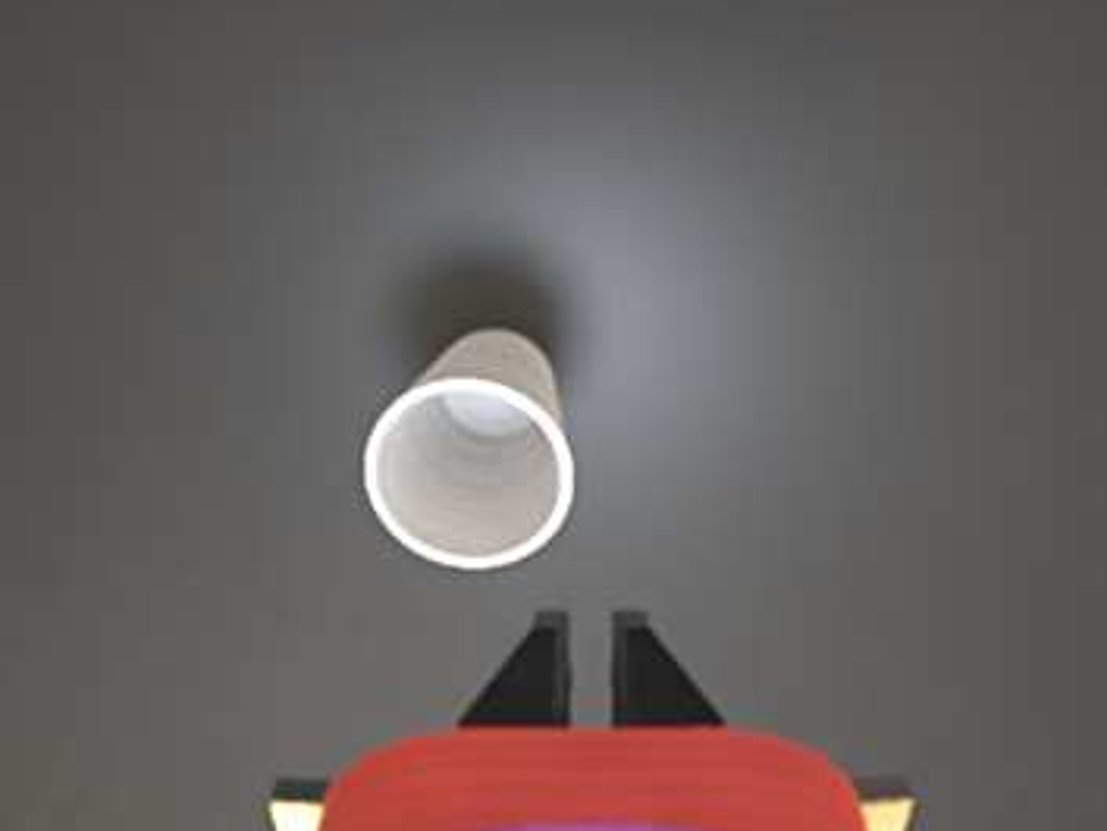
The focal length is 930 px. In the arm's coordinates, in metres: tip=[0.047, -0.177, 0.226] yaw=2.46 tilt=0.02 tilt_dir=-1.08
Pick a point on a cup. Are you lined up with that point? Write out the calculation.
Cup: pixel (475, 453)
Spot straight below the gripper: (600, 277)
Offset right in the image ≈ -0.058 m
Offset up in the image ≈ -0.078 m
Image right, in the arm's axes = (cos(yaw), sin(yaw)) = (cos(2.46), sin(2.46)) = (-0.777, 0.630)
Image up, in the arm's axes = (-sin(yaw), cos(yaw)) = (-0.630, -0.777)
Move = offset right × image right + offset up × image up = -0.058 × (-0.777, 0.630) + (-0.078) × (-0.630, -0.777) = (0.094, 0.024) m
Target = tip + move = (0.047, -0.177) + (0.094, 0.024) = (0.141, -0.153) m
Distance to move = √(0.094² + 0.024²) = 0.097 m
Lined up (within 0.02 m)? 0.097 ≥ 0.02, so no
